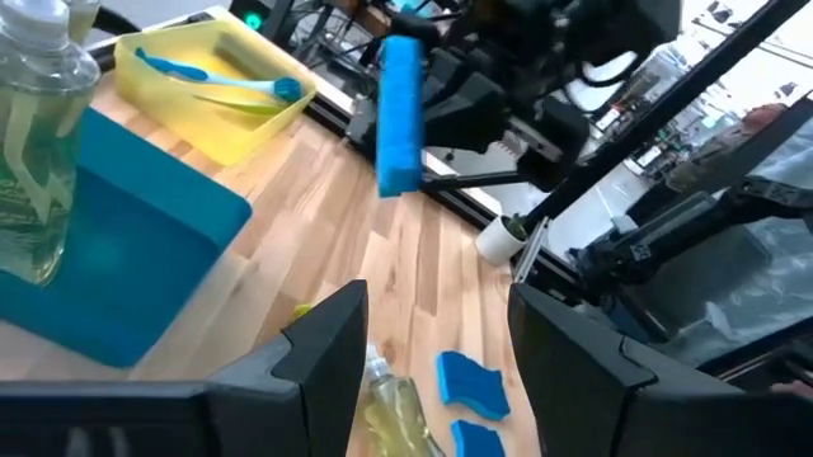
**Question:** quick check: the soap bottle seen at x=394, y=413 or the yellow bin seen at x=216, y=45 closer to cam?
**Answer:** the soap bottle

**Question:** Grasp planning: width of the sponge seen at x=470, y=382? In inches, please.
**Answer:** 2.3 inches

